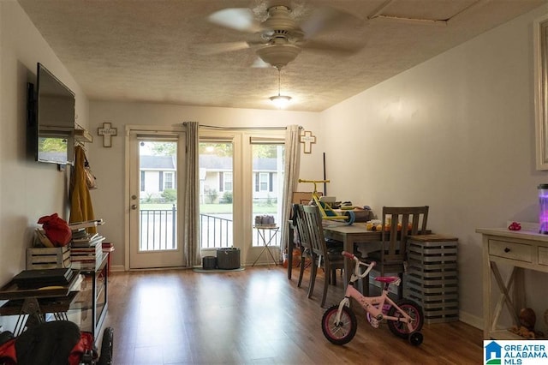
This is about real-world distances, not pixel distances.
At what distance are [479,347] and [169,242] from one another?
4.18m

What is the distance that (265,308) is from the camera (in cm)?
378

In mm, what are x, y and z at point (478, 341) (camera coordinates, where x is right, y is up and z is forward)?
(1510, -1175, 2982)

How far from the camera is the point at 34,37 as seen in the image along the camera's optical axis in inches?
117

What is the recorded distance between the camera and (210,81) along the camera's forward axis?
4.50 m

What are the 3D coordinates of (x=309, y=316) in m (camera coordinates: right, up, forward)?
(0.31, -1.18, 3.55)

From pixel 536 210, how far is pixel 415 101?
1657mm

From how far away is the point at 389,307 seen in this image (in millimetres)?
3043

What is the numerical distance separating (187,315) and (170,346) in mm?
698

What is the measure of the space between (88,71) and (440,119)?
3.50m

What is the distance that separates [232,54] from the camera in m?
3.58

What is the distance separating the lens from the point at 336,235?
3.89 meters

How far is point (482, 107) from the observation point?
3229mm

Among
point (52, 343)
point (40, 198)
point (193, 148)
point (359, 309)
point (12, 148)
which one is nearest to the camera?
point (52, 343)

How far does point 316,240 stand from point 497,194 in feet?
5.49

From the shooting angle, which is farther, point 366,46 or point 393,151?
point 393,151

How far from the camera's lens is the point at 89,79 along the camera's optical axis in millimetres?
4438

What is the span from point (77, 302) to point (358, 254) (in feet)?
8.12

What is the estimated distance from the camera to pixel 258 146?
6090mm

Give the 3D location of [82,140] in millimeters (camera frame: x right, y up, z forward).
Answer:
(-2135, 463, 4500)

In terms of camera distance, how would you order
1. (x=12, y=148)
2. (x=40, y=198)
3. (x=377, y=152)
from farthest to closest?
1. (x=377, y=152)
2. (x=40, y=198)
3. (x=12, y=148)

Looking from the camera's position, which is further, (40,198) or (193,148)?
(193,148)
